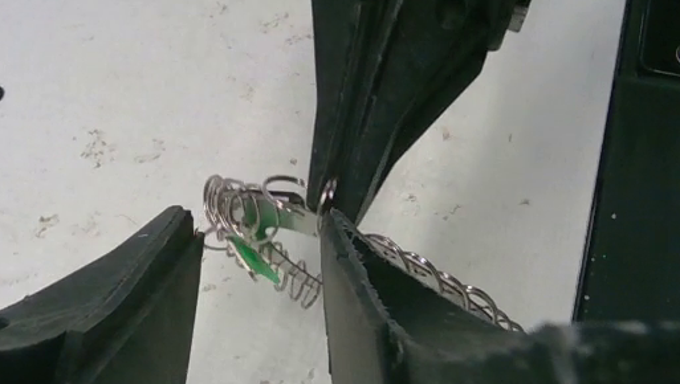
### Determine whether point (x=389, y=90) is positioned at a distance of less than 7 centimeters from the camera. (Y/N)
N

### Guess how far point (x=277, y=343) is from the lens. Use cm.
Somewhere near 35.0 centimeters.

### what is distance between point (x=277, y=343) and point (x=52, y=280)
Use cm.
Straight line: 16.6 centimeters.

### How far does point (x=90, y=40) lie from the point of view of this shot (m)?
Roughly 0.491 meters from the viewpoint.

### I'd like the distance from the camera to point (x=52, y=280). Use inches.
I'd say 15.0 inches.

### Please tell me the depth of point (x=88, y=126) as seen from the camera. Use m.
0.443 meters or so.

